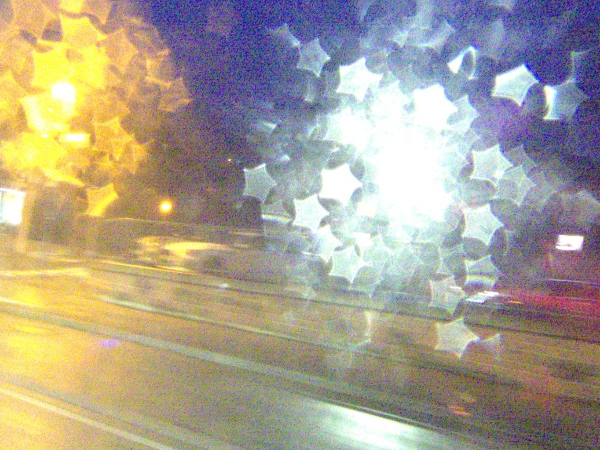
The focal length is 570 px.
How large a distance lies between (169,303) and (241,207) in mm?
37050

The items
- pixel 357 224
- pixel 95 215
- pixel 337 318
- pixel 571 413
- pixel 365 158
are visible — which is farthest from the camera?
pixel 357 224

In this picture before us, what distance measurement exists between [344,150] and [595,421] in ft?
21.9

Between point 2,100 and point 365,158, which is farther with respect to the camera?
point 2,100

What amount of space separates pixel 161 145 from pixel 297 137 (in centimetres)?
1005

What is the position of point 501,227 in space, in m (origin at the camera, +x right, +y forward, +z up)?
(17.01, 49.59, -0.22)

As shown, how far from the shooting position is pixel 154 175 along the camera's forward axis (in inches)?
897

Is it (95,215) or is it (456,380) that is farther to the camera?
(95,215)

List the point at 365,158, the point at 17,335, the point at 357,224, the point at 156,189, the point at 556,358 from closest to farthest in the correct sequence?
the point at 17,335, the point at 556,358, the point at 365,158, the point at 156,189, the point at 357,224

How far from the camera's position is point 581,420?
821 centimetres

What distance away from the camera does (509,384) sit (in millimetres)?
8785

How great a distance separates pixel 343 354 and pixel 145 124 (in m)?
15.3

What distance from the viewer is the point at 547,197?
49009mm

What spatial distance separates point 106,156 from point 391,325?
51.9 feet

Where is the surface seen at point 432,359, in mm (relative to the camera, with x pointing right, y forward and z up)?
(2179, 9451, -2135)

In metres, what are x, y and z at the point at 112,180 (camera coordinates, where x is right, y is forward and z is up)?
(-7.56, 22.73, 1.72)

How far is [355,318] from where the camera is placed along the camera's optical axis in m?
10.2

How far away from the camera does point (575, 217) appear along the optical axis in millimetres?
48394

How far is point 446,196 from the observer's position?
5299 cm

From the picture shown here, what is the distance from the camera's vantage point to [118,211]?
45.4 ft

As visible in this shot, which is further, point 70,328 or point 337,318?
point 337,318

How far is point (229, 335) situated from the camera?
10874 mm

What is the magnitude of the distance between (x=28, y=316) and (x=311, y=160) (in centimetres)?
725
